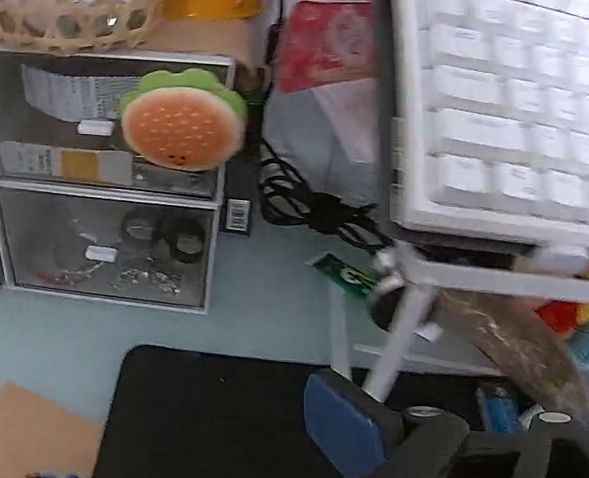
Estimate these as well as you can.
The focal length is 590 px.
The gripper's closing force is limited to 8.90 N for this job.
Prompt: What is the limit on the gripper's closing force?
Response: The closing force is limited to 8.90 N.

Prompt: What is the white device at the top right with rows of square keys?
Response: Keyboard

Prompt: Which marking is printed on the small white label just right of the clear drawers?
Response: Barcode

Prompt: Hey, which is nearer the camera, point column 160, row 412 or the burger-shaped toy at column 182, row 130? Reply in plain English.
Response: The burger-shaped toy at column 182, row 130 is closest.

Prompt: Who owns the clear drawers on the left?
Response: Can't tell from the photo.

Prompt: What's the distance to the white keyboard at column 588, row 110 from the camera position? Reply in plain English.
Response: I'd say 23.6 cm.

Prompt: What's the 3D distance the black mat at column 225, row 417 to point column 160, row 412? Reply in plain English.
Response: Just about 3.9 cm.

